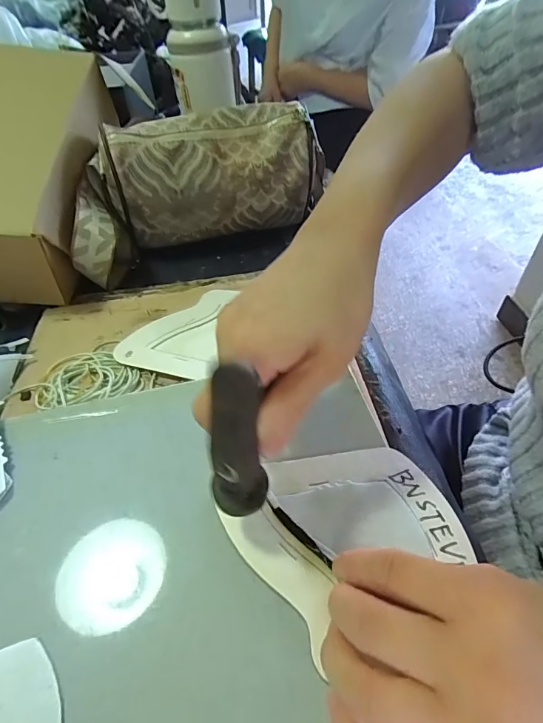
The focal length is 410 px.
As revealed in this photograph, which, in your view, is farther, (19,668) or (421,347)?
(421,347)

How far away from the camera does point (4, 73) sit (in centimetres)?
52.2

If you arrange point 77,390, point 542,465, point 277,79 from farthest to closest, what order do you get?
point 277,79
point 77,390
point 542,465

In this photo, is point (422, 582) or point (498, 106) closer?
point (422, 582)

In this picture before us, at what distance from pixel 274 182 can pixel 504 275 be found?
5.001 ft

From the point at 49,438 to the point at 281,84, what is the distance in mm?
1413

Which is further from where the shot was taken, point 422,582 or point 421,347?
point 421,347

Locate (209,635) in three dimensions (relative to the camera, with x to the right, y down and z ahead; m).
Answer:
(-0.030, 0.133, 0.202)

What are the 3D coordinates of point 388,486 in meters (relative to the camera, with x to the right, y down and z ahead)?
(0.069, 0.074, 0.243)

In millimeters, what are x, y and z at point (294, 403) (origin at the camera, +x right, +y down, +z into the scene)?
(11, 19, 192)

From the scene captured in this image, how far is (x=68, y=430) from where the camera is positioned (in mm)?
287

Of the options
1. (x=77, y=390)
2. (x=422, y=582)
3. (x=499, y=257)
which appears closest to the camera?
(x=422, y=582)

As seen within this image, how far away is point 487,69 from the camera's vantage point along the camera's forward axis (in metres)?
0.258

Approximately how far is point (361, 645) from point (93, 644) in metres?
0.131

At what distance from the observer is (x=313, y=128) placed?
46.3cm

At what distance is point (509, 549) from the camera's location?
0.993 feet

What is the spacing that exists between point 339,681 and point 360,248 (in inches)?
7.40

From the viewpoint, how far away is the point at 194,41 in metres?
0.533

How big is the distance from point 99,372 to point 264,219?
273 millimetres

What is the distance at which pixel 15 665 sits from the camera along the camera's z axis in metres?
0.194

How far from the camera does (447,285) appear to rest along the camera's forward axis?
1.545m

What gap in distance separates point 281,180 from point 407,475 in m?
0.360

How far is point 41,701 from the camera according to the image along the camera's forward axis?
184 mm
